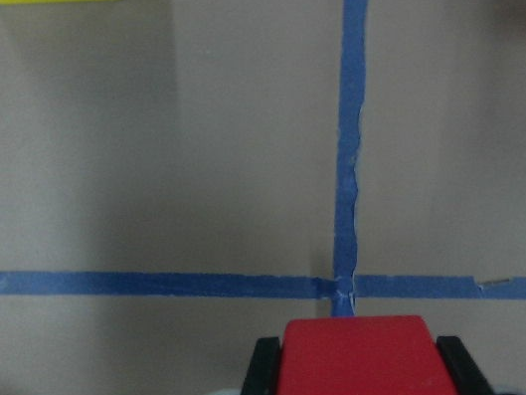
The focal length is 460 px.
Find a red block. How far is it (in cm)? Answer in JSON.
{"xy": [359, 374], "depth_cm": 12.7}
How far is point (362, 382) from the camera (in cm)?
12.4
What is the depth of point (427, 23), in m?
0.176
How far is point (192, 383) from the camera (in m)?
0.196
